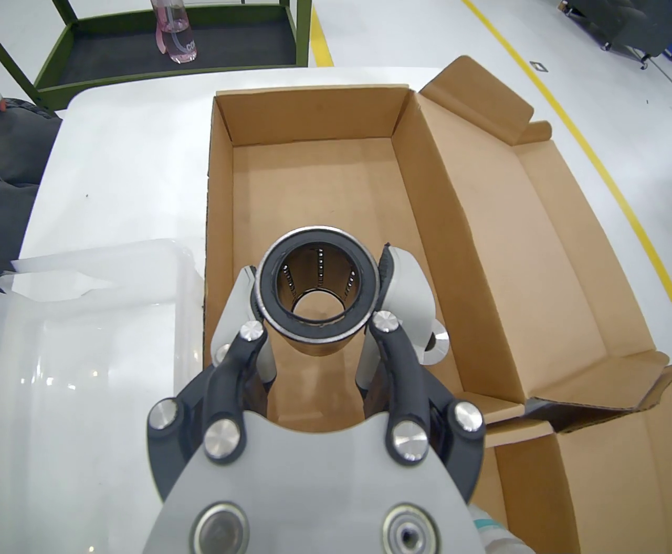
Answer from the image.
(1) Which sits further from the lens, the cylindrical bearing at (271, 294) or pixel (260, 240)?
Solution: Pixel (260, 240)
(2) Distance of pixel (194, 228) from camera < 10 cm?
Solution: No
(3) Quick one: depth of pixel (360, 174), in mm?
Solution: About 302 mm
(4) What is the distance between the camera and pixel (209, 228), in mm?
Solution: About 199 mm
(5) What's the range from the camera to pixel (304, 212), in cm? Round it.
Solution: About 28 cm
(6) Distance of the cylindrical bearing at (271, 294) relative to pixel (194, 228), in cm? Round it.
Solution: About 21 cm
